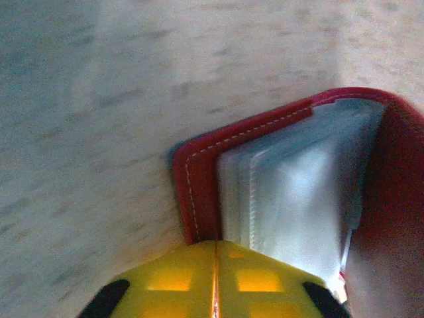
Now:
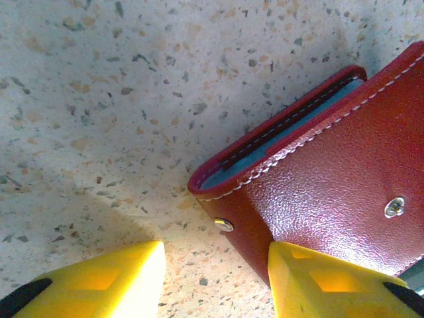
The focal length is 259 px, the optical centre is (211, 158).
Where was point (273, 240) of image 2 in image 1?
on the gripper
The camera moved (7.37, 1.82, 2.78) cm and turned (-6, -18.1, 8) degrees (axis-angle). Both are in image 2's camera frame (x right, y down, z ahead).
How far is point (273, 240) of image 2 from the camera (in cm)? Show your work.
Same point in image 1: it moves with the camera, so can't triangulate
Estimated depth: about 8.7 cm
